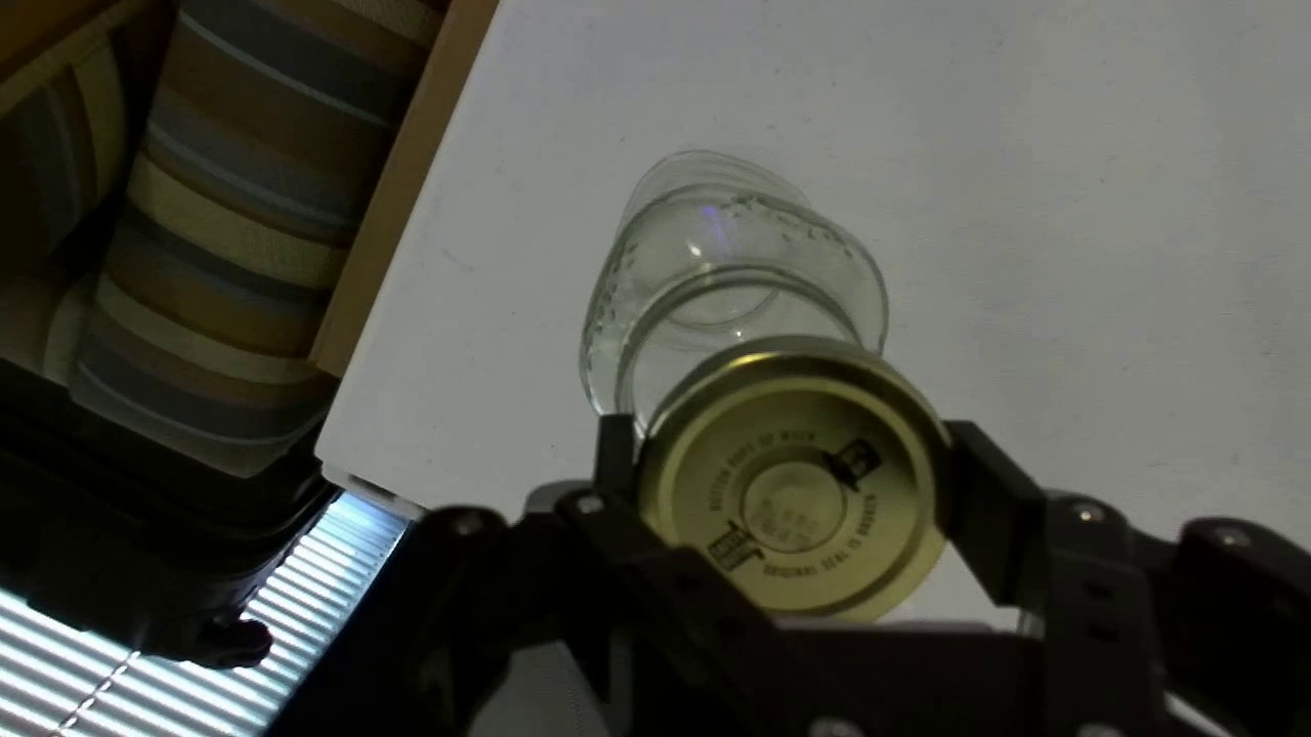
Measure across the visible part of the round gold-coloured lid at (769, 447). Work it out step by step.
Actual span ~ 6.2 cm
Edges: (679, 385), (934, 561)
Apparent span = sqrt((934 - 679)**2 + (561 - 385)**2) = 310 px
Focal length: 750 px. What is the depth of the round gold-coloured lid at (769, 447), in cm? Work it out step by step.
Distance from the camera = focal length * actual span / apparent span = 750 * 6.2 / 310 = 15.0 cm
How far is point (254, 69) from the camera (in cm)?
35.6
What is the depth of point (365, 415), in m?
0.369
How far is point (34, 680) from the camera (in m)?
0.635
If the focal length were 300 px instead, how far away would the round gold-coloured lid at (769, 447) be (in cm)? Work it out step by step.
Distance from the camera = focal length * actual span / apparent span = 300 * 6.2 / 310 = 6.0 cm
